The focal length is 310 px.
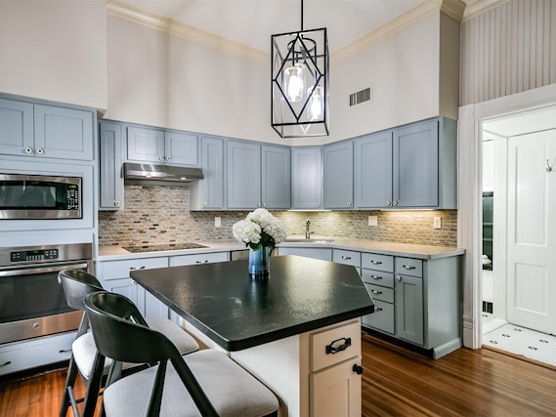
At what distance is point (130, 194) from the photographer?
337 centimetres

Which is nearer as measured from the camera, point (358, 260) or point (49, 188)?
point (49, 188)

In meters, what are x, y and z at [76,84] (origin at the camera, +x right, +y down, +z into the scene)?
(-1.64, -1.01, 2.50)

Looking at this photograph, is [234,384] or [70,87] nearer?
[234,384]

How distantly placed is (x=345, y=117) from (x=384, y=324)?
2476 millimetres

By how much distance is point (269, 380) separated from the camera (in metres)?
1.27

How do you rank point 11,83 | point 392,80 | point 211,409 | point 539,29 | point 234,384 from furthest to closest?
point 392,80, point 539,29, point 11,83, point 234,384, point 211,409

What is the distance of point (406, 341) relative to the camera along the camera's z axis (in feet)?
9.82

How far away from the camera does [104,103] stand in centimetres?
261

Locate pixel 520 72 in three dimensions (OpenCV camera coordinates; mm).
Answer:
(2109, -1184, 2815)

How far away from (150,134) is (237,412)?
290 centimetres

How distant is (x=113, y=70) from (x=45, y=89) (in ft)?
2.75

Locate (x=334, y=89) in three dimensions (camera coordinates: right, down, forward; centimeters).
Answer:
(76, -160, 425)

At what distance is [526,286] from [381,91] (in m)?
2.74

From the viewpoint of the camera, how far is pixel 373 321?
330 centimetres

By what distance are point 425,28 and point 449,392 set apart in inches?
126

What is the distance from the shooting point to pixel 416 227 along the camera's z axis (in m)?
3.57

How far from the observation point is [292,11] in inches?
121

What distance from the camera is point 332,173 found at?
413cm

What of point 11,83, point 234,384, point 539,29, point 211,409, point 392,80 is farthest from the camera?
point 392,80

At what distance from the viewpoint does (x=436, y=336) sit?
113 inches

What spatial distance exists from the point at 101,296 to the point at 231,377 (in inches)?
22.9
